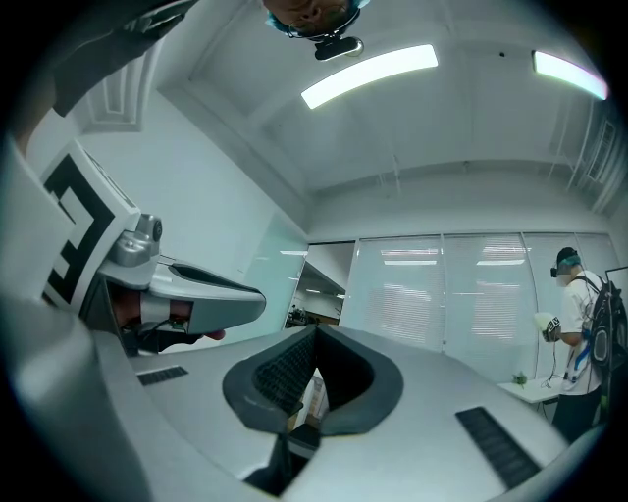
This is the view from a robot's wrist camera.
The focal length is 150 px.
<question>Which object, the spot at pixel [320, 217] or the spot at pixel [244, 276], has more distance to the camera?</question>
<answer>The spot at pixel [320, 217].</answer>
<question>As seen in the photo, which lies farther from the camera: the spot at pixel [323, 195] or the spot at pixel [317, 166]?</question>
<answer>The spot at pixel [323, 195].</answer>
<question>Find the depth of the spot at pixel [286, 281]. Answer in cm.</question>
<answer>209 centimeters.</answer>
